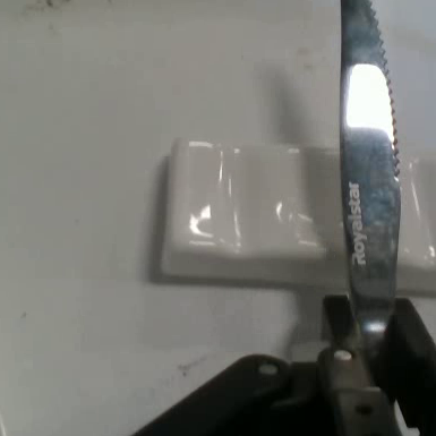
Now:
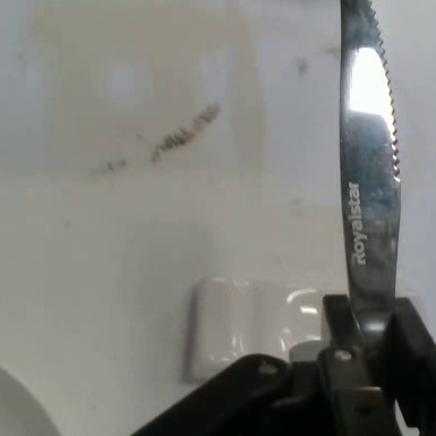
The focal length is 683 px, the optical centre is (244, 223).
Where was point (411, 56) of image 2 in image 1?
out of view
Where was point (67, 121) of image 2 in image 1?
out of view
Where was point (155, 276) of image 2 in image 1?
[111, 144]
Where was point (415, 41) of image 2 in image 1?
out of view
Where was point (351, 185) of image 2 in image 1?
moved
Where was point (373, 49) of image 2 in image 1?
moved
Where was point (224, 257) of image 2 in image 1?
[205, 121]
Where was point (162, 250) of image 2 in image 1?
[120, 111]
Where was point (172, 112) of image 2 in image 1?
out of view
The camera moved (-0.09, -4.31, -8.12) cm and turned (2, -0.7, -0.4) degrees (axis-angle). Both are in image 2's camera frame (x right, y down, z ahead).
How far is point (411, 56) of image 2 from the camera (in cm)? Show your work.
Same point in image 1: out of view, so can't triangulate
Depth ~ 37.7 cm
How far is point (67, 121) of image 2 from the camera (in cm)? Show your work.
Same point in image 1: out of view, so can't triangulate
Depth ~ 33.5 cm
